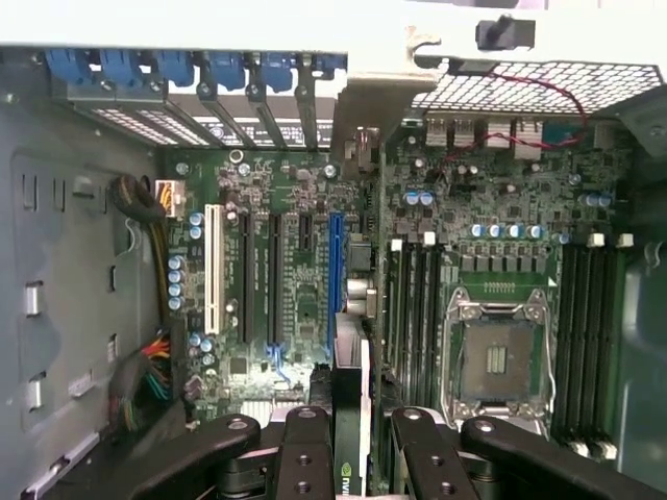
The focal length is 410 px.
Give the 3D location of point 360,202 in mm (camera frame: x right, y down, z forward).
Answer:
(19, -36, 282)

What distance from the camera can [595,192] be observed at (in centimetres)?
28.5

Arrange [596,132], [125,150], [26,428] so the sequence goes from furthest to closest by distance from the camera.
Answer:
[596,132] → [125,150] → [26,428]

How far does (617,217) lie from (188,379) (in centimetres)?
32.2

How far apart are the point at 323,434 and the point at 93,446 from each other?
167 millimetres

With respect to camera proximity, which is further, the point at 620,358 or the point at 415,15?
the point at 620,358

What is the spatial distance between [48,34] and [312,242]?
18.0cm

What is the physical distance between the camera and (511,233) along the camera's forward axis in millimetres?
277

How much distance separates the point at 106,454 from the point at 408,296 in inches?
7.73

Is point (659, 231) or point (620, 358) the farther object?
point (620, 358)

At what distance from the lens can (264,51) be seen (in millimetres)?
131

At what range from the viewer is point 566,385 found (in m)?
0.292

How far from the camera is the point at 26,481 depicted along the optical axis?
16.1 cm

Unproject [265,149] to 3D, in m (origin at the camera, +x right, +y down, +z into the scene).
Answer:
(-0.045, -0.071, 0.276)

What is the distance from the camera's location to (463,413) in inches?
11.42

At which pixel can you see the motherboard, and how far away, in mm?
[301, 198], 281 mm

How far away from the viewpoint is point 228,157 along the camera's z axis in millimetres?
278

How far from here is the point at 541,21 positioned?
0.427 ft
